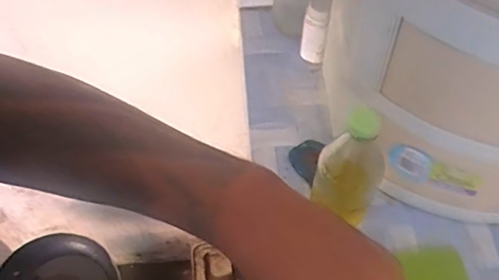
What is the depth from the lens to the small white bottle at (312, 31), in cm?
68.4
